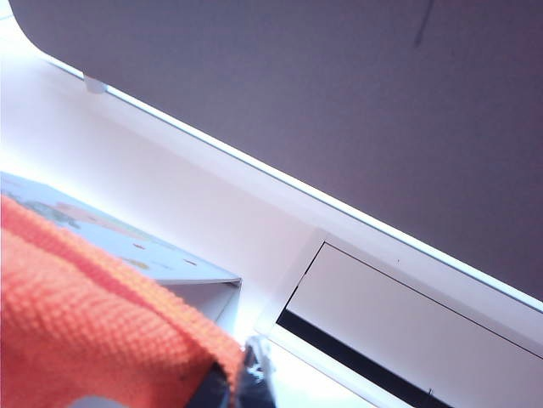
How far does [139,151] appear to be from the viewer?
0.401 meters

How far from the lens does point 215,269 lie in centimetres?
30.5

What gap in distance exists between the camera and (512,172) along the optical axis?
26.7cm

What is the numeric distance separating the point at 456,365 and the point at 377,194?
0.147 metres

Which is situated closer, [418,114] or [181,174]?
[418,114]

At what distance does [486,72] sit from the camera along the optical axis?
0.236 m

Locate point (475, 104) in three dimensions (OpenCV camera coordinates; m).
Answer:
(0.129, -0.063, 0.251)

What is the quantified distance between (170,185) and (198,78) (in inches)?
4.13

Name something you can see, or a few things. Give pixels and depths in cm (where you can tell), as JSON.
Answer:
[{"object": "flat rectangular panel", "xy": [399, 323], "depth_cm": 31.6}, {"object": "mirror", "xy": [128, 246]}, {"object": "cloth", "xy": [94, 323]}]

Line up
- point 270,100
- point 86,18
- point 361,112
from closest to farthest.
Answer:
point 361,112 → point 270,100 → point 86,18

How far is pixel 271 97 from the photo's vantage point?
32.9 centimetres

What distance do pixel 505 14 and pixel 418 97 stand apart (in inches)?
2.69

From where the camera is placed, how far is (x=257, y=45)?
30.4 cm

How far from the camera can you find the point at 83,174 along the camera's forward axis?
36.9 cm

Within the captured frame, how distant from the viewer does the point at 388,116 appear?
28.7 centimetres

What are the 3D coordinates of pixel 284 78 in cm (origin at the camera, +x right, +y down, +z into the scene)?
(0.7, -10.0, 31.1)

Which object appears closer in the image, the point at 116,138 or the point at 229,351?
the point at 229,351

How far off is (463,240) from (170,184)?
0.271 metres
